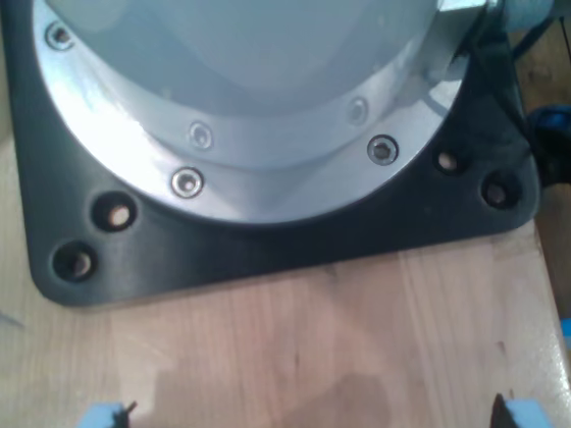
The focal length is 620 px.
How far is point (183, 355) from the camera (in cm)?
17.9
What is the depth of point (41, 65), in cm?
17.1
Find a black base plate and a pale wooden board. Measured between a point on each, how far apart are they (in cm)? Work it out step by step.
Black base plate: at (306, 230), depth ≈ 18.2 cm
Pale wooden board: at (326, 335), depth ≈ 18.2 cm
Offset across the image ≈ 3.1 cm
Depth offset = 18.2 − 18.2 = 0.0 cm
Distance = √(offset across the image² + depth offset²) = √(3.1² + 0.0²) = 3.1 cm
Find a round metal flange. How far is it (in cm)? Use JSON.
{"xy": [255, 143], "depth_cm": 15.4}
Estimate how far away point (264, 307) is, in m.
0.18
